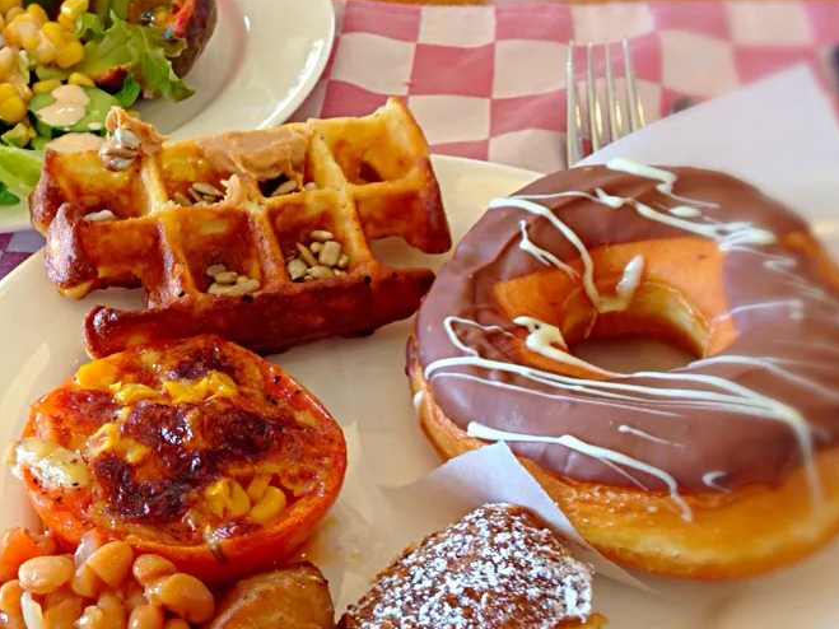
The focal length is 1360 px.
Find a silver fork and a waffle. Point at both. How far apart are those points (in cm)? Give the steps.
Silver fork: pixel (597, 107), depth ≈ 37.0 cm
Waffle: pixel (241, 229), depth ≈ 32.6 cm
Offset across the image ≈ 10.3 cm
Depth offset = 37.0 - 32.6 = 4.4 cm
Straight-line distance = √(offset across the image² + depth offset²) = √(10.3² + 4.4²) = 11.2 cm
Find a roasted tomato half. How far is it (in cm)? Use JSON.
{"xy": [185, 457], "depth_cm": 27.4}
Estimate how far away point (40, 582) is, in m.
0.26
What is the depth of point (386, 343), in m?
0.32
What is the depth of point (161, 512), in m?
0.27
